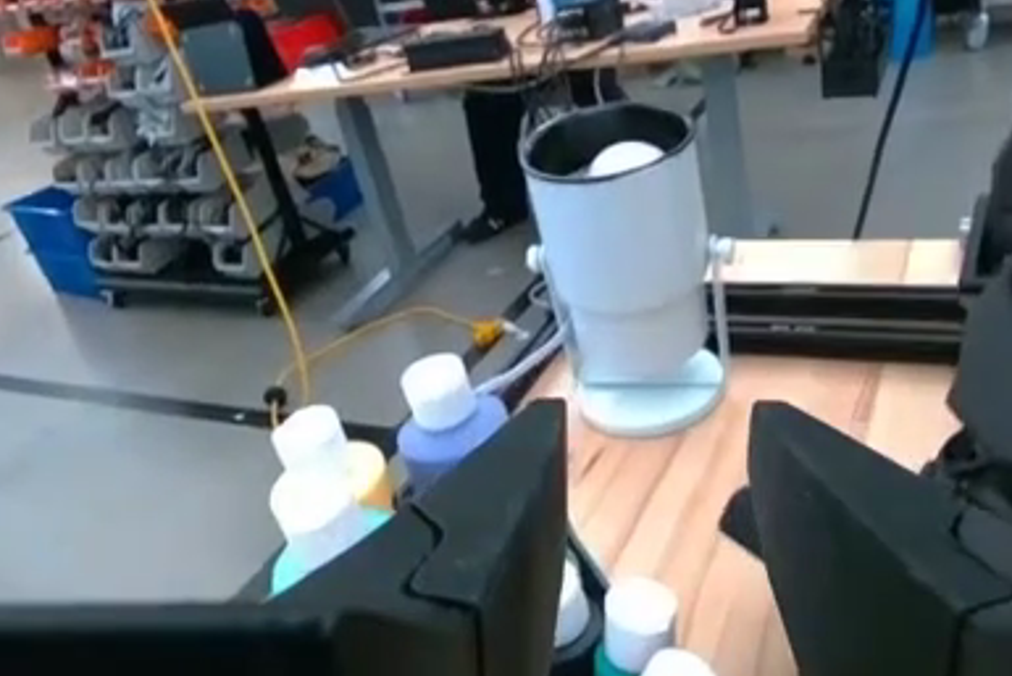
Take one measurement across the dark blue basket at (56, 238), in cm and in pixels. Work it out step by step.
Actual span ≈ 45.8 cm
Opposite edges: (33, 193), (91, 296)
Apparent span = √((91 − 33)² + (296 − 193)²) = 118 px
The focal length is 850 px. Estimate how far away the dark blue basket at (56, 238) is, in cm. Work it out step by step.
Distance from the camera = focal length × actual span / apparent span = 850 × 45.8 / 118 = 329.9 cm
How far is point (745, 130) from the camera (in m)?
3.51
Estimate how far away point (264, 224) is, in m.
2.93
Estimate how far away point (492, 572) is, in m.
0.07
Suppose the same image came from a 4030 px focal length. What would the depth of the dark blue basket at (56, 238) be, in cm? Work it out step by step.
Distance from the camera = focal length × actual span / apparent span = 4030 × 45.8 / 118 = 1564.2 cm
